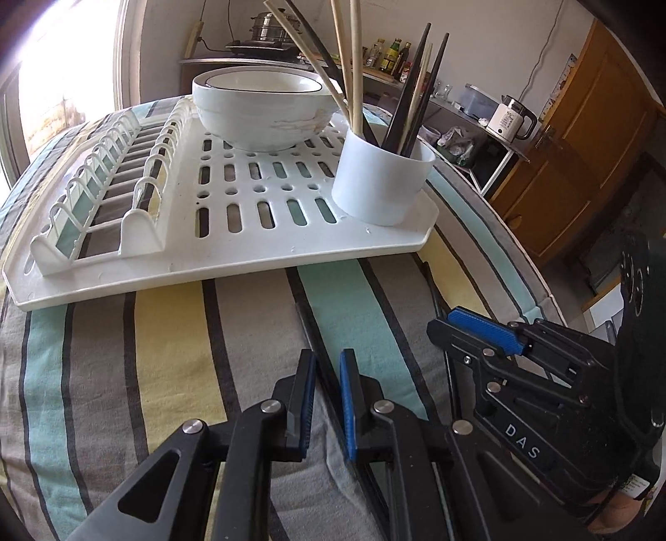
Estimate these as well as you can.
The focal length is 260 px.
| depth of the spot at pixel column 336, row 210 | 19 cm. |
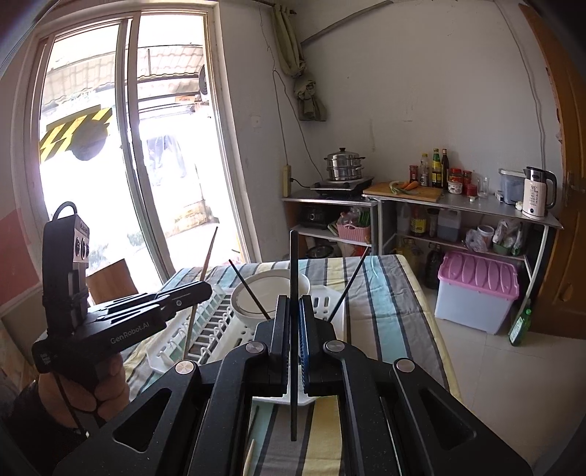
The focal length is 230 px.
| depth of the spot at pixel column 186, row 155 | 274 cm. |
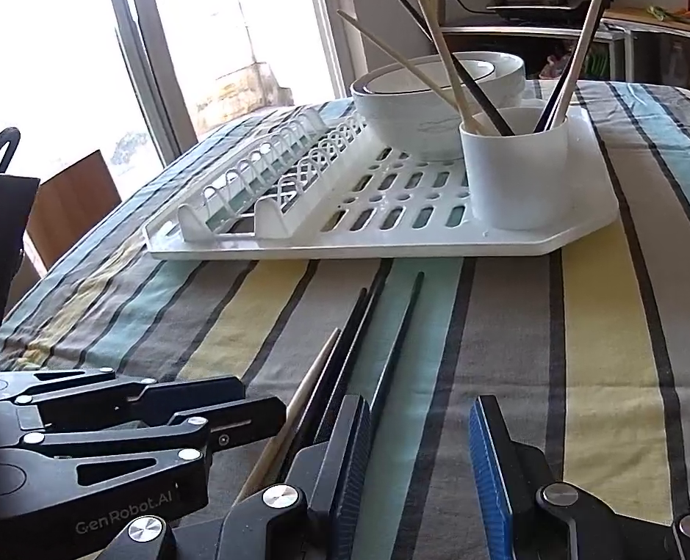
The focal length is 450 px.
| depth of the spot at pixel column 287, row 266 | 32 cm. |
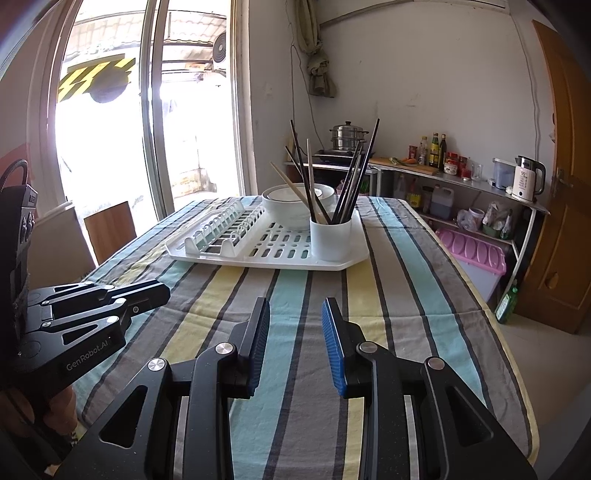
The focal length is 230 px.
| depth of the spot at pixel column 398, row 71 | 122 cm. |
